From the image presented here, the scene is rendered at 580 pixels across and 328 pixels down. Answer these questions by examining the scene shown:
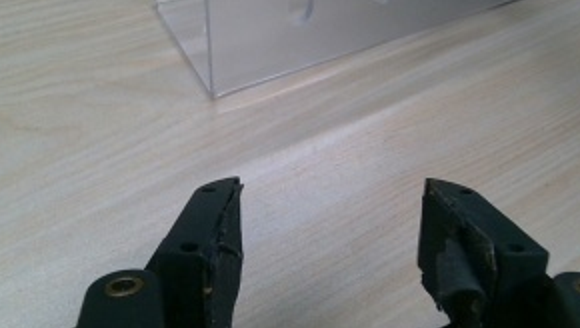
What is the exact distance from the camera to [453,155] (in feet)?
0.57

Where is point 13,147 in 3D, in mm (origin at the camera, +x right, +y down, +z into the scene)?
(-98, -6, 154)

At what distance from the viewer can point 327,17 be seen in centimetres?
17.0

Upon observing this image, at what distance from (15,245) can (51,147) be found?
0.04 metres

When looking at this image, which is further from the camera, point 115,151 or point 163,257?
point 115,151

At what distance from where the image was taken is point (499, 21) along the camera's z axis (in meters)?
0.23

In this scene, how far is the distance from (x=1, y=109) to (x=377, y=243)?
14.6 centimetres

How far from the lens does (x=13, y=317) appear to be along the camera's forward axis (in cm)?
12.2

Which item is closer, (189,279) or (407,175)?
(189,279)

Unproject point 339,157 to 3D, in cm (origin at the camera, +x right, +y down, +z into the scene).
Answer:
(1.9, -0.2, 16.6)

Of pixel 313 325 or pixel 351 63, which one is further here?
pixel 351 63

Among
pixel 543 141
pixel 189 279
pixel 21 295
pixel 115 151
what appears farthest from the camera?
pixel 543 141

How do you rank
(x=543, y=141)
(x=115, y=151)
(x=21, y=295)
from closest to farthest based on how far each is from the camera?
1. (x=21, y=295)
2. (x=115, y=151)
3. (x=543, y=141)

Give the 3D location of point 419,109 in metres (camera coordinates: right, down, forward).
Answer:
(0.055, -0.023, 0.185)

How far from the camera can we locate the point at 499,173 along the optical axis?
0.17m

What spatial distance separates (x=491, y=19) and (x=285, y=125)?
13.1cm

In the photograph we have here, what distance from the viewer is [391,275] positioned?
14.1cm

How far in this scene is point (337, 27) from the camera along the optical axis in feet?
0.58

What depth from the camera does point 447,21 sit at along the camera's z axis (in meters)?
0.22

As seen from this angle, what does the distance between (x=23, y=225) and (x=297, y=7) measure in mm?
117

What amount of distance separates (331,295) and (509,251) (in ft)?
0.24

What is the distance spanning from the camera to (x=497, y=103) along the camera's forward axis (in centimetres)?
19.2

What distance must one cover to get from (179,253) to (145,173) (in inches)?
3.54
